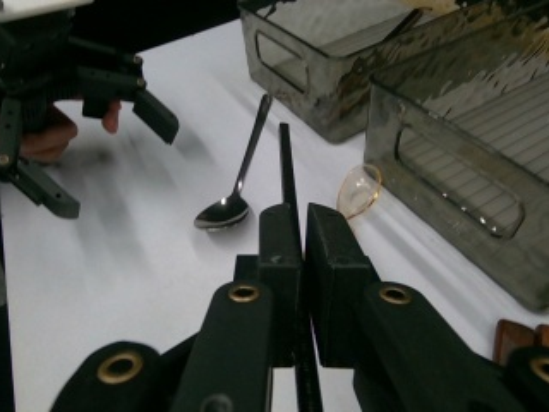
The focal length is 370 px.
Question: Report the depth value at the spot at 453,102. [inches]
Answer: 12.0 inches.

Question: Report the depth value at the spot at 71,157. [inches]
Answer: 13.3 inches.

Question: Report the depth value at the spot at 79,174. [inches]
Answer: 12.7 inches.

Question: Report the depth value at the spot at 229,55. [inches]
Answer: 17.3 inches.

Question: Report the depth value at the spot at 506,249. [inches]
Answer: 7.8 inches.

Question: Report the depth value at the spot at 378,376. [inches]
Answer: 2.5 inches.

